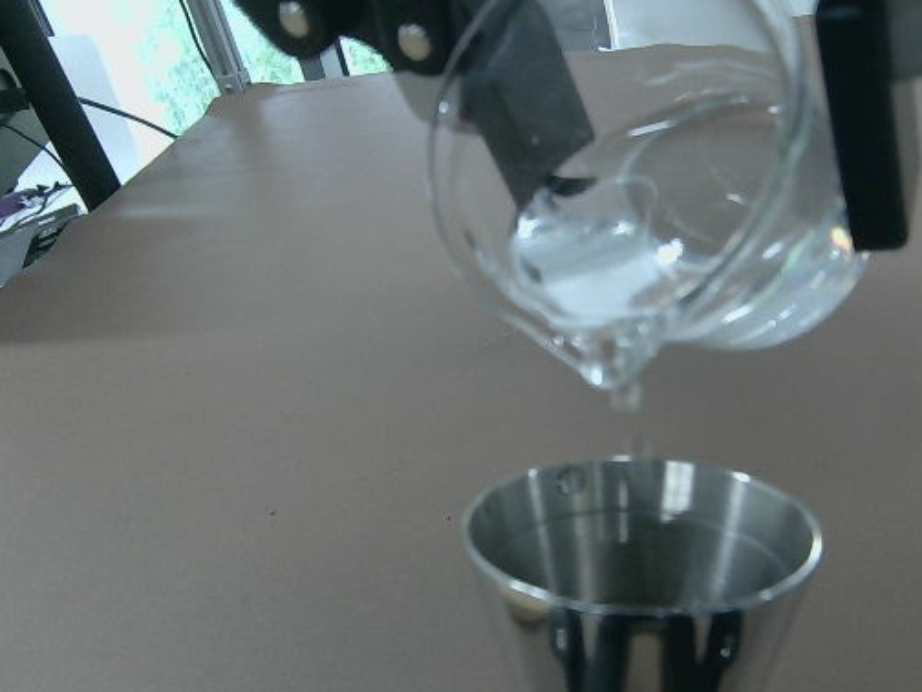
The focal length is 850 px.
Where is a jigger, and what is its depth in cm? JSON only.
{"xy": [644, 579], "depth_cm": 14.2}
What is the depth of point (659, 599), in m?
0.142
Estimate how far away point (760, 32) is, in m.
0.119
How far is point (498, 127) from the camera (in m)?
0.124
